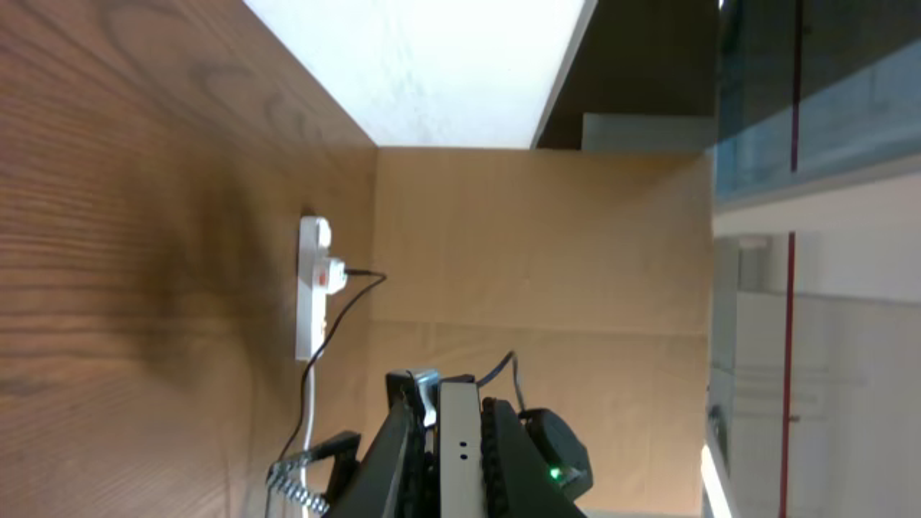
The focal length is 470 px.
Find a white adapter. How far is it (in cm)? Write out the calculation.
Location: (321, 268)
Edges: (319, 349), (324, 218)
Apparent size = sqrt((324 - 319)**2 + (349 - 218)**2) = 131 px
Real size ~ 19.6 cm
Depth = focal length * real size / apparent size = 470 * 19.6 / 131 = 70.3 cm
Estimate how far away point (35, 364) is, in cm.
27.7
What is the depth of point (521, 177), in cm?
108.7
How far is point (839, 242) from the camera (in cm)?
278.7
